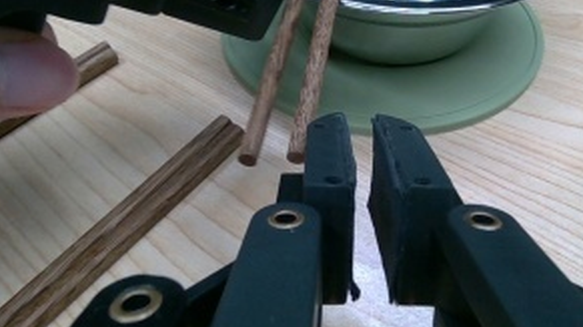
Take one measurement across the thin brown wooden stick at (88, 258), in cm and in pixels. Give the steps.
True span ≈ 1.4 cm
Edge pixels: (74, 242), (102, 274)
Span in the image = √((102 - 74)² + (274 - 242)²) = 43 px
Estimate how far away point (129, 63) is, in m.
0.21
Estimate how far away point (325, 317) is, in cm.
12.9
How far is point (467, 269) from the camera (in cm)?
6.2
